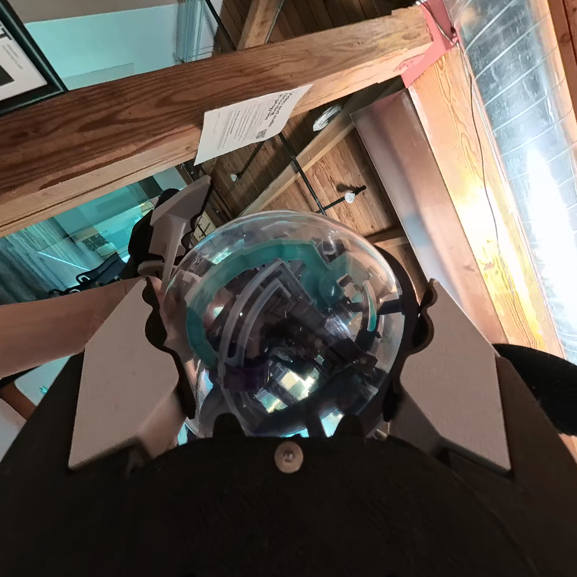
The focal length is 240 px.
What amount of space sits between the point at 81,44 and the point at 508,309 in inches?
171.61

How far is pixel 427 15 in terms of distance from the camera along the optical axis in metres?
1.222

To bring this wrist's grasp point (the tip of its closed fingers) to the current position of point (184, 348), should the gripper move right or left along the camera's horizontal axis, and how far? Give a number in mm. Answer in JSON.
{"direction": "left", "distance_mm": 51}

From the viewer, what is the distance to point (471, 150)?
1.405 meters

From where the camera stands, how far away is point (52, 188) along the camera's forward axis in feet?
1.872

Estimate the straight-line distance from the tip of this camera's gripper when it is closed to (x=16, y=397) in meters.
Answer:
0.781

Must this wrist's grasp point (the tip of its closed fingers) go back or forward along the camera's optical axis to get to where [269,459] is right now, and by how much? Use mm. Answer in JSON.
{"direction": "back", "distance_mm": 103}

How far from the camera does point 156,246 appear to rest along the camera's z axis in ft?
0.610

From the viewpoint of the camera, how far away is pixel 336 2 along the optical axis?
194.1 centimetres

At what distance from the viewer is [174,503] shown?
4.3 cm

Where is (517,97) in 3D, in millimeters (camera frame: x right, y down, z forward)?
(957, -800, 1013)

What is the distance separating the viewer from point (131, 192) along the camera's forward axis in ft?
15.996

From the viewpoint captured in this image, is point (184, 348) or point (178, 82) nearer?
point (184, 348)

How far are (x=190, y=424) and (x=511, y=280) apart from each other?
220.9 centimetres

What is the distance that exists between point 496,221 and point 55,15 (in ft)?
12.350

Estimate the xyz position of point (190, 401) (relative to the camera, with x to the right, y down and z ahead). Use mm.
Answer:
(-30, 35, 75)

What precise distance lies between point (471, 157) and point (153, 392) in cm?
193.2

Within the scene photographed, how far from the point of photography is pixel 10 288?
8.672ft

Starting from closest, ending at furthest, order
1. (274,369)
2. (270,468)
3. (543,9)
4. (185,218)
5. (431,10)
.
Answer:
1. (270,468)
2. (274,369)
3. (185,218)
4. (543,9)
5. (431,10)

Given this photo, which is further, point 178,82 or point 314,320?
point 178,82

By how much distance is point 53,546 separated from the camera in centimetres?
4.1

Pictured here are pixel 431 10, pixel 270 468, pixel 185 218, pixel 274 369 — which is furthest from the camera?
pixel 431 10

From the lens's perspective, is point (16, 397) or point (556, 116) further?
point (556, 116)

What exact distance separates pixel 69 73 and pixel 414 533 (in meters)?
3.964

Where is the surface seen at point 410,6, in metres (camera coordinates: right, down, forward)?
(0.630, -1.454, 1.246)

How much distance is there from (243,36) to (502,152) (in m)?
2.717

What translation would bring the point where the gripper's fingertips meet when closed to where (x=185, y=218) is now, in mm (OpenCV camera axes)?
(-66, -30, 2)
